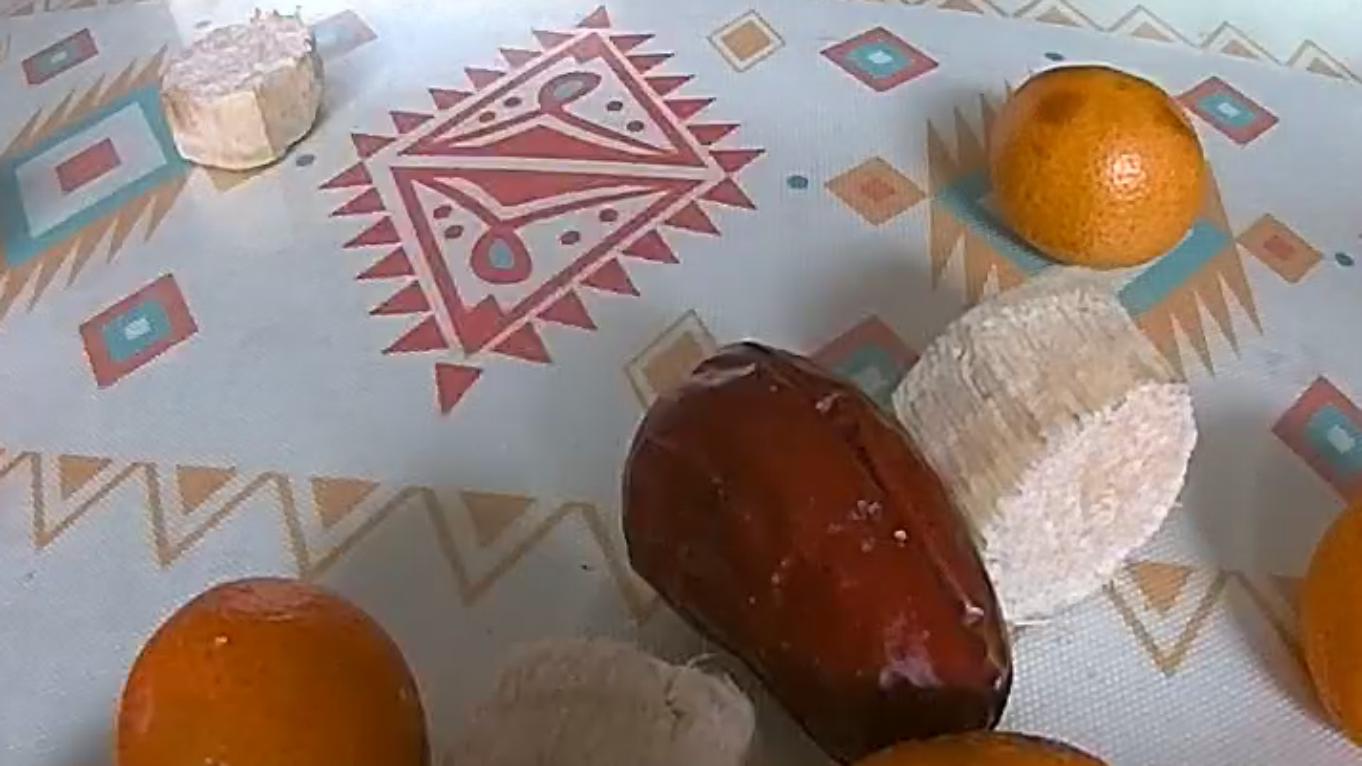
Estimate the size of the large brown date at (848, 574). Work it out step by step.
Actual span ~ 4.5 cm
Edges: (658, 397), (999, 715)
Apparent span = sqrt((999 - 658)**2 + (715 - 397)**2) = 466 px
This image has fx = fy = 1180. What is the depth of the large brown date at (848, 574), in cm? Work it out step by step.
Distance = focal length * actual span / apparent span = 1180 * 4.5 / 466 = 11.4 cm
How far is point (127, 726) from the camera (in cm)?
9.0
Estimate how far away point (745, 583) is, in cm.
10.9
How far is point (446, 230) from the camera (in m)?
0.17
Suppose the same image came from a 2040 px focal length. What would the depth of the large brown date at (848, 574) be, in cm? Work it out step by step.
Distance = focal length * actual span / apparent span = 2040 * 4.5 / 466 = 19.7 cm
